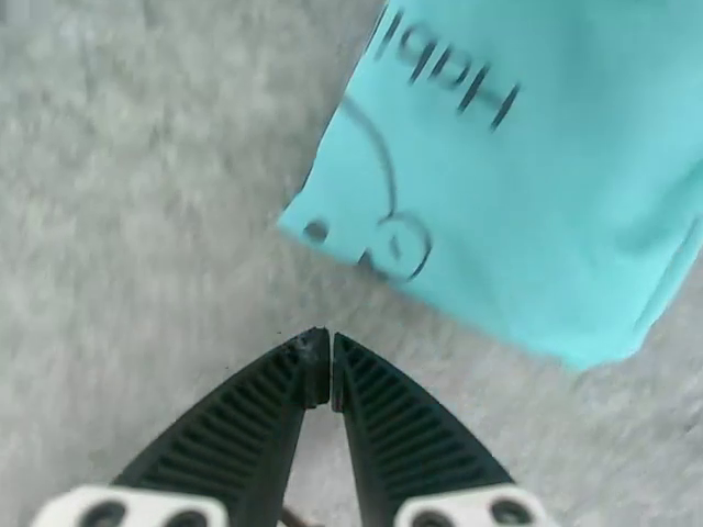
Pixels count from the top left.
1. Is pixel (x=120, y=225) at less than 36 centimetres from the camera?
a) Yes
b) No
a
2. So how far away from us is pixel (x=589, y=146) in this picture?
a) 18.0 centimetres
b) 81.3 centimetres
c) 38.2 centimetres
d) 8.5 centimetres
a
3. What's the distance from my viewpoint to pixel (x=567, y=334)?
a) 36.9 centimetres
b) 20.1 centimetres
b
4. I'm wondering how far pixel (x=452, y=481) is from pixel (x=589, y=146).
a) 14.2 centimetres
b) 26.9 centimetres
a
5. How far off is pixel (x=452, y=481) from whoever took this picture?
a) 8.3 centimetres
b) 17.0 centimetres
a
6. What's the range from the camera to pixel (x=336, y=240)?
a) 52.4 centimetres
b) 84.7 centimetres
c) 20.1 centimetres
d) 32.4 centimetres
c
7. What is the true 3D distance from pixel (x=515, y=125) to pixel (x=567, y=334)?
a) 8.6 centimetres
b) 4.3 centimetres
a
